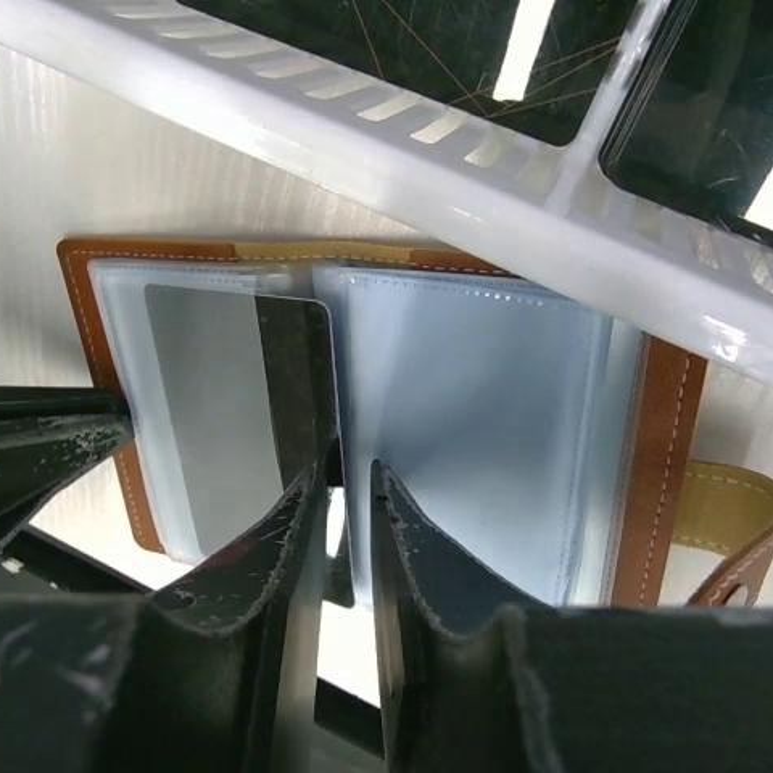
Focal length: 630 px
> quick check: the white slotted plastic basket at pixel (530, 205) left or right of the tool tip
Answer in a sentence.
For alignment with the white slotted plastic basket, the direction of travel is right.
